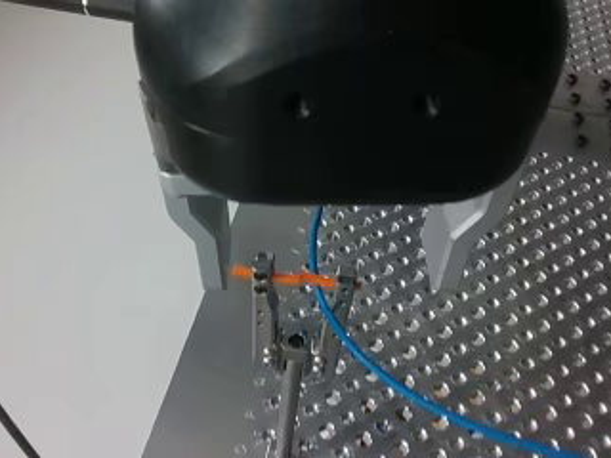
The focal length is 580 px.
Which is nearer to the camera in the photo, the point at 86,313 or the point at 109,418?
the point at 109,418

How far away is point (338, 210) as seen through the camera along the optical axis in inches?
16.59

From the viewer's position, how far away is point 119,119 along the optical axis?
0.514 m

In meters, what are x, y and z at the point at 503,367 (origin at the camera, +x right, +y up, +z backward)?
(0.118, -0.083, -0.348)

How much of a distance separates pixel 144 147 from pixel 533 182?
12.42 inches

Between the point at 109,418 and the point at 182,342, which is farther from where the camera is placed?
the point at 182,342

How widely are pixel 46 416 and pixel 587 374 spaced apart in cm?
31.5

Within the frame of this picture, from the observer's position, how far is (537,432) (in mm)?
322

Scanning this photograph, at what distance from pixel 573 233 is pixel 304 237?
19.4 centimetres

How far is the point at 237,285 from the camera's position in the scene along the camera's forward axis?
1.225ft

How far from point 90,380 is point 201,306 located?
0.078 meters

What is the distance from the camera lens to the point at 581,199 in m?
0.449

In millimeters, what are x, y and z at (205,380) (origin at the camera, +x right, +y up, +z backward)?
(-57, -87, -328)

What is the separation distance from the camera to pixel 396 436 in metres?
0.314

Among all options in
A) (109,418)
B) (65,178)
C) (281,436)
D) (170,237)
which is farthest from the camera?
(65,178)

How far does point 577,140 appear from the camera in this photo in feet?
1.622

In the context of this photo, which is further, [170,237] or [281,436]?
[170,237]

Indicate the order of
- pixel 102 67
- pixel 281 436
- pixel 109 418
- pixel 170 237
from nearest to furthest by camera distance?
pixel 281 436, pixel 109 418, pixel 170 237, pixel 102 67

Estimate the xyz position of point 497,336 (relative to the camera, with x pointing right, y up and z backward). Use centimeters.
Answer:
(11.8, -6.7, -36.1)

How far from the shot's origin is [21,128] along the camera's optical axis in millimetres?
496

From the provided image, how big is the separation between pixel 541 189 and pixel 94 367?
0.345 metres

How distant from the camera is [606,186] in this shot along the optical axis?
1.511ft

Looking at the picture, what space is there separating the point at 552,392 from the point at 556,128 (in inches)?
9.99
